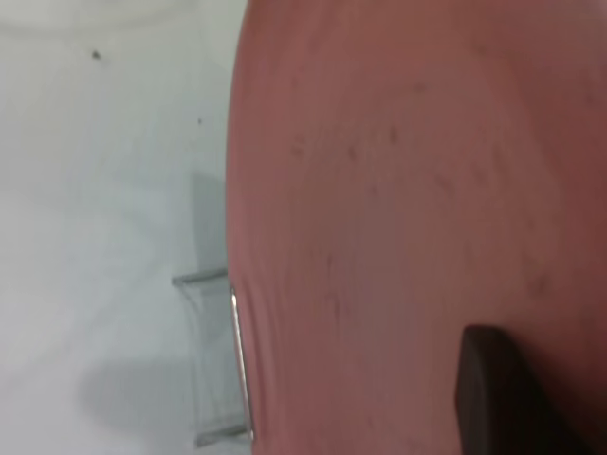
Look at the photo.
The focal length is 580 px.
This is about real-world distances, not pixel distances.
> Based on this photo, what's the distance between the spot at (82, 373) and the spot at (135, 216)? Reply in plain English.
The estimated distance from the spot at (135, 216) to the spot at (82, 373) is 3.4in.
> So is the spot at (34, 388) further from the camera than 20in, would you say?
nope
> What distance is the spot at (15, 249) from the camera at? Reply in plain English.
Looking through the camera, the spot at (15, 249) is about 11.8in away.
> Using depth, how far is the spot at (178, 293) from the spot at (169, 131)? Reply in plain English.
Straight-line distance, the spot at (178, 293) to the spot at (169, 131): 3.8in.
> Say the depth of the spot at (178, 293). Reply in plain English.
In camera coordinates, the spot at (178, 293) has a depth of 12.8in.
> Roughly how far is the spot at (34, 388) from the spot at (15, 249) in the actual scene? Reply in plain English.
As the crow flies, the spot at (34, 388) to the spot at (15, 249) is 2.8in.
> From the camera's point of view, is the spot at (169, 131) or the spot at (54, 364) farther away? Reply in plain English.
Between the spot at (169, 131) and the spot at (54, 364), the one that lies farther from the camera is the spot at (169, 131).
